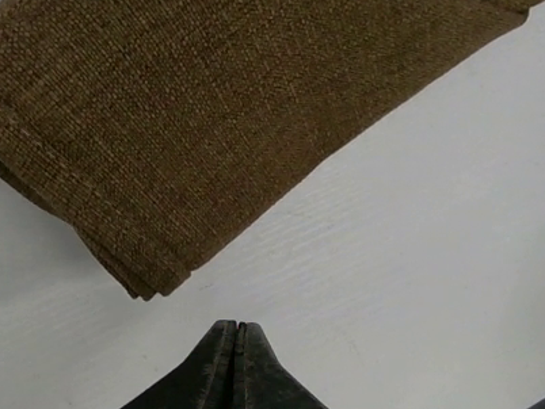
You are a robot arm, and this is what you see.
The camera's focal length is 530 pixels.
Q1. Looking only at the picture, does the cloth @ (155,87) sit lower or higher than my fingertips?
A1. Higher.

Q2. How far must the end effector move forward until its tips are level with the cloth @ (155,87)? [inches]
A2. Approximately 1 in.

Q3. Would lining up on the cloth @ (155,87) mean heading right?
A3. no

